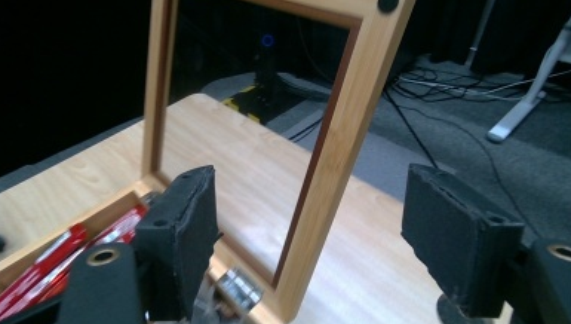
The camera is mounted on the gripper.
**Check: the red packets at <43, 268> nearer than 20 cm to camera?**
No.

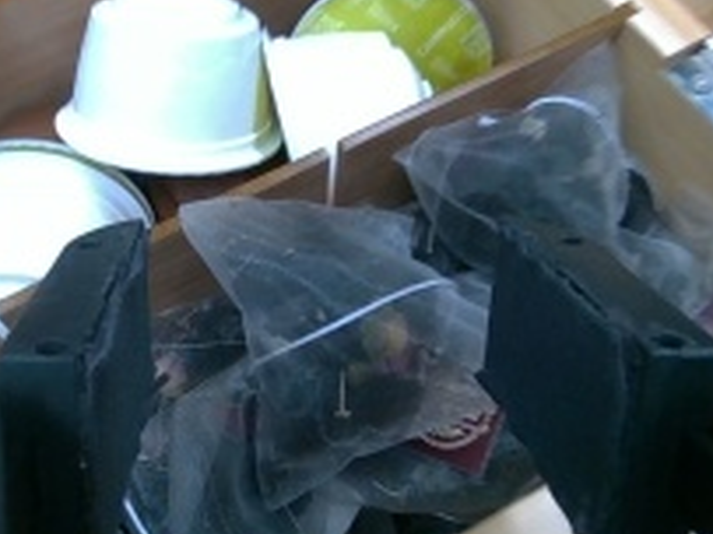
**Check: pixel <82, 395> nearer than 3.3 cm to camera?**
No.

